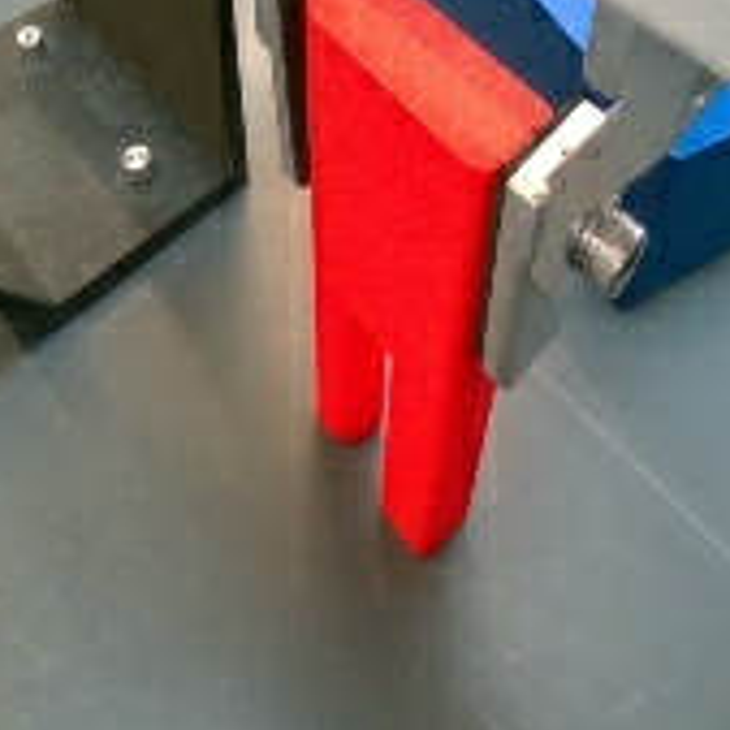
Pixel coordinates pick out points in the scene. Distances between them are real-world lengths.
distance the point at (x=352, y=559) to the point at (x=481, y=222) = 95 millimeters
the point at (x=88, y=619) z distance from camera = 173 millimeters
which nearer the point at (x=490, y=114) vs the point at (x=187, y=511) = the point at (x=490, y=114)
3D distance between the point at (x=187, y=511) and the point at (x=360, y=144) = 100 millimeters
